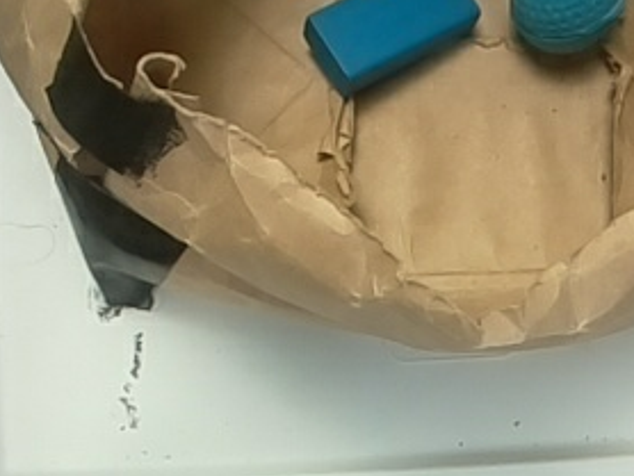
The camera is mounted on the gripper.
Q1. Camera-to-point (83, 292) range in cm?
A1. 29

Q2. From where this photo was taken, how far away is the white lid located at (418, 427) in cm?
A2. 27

Q3. Of point (505, 324) and the blue block located at (388, 23), which is a longer way from the camera?
A3. blue block located at (388, 23)

Q4. Estimate the camera's range to point (252, 397). I need it in cm.
A4. 28

